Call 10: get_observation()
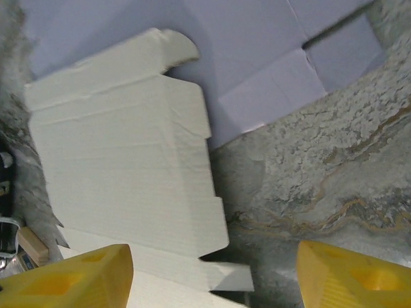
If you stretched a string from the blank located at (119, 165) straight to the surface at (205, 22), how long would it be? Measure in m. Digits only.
0.128
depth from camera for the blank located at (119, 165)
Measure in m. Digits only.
0.224
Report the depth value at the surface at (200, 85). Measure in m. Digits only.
0.176
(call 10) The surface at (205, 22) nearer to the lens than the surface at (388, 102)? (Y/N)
N
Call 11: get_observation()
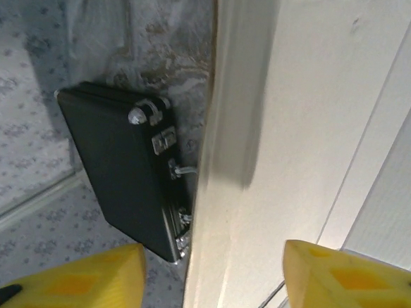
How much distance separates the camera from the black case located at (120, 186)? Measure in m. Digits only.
0.452
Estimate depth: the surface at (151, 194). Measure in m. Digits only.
0.402
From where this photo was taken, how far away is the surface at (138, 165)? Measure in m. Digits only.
0.378
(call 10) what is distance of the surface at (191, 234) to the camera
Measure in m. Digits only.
0.193
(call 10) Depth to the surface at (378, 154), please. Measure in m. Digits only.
0.133
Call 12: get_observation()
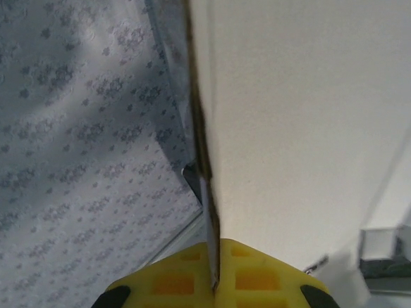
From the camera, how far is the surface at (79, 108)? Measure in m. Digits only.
0.442
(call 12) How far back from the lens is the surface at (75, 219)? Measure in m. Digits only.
0.567
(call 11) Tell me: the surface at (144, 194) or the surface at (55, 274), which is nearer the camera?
surface at (55, 274)
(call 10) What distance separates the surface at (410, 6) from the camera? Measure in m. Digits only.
0.112
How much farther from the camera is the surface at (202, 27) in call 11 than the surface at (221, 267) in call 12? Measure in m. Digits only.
0.215
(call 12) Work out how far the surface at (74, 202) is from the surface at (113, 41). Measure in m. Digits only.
0.314
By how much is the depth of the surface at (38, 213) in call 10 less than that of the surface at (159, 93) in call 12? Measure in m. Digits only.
0.151
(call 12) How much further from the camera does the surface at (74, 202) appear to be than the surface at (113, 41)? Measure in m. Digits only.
0.120
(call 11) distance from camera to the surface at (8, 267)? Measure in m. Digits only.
0.643
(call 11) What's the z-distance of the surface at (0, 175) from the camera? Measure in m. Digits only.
0.605
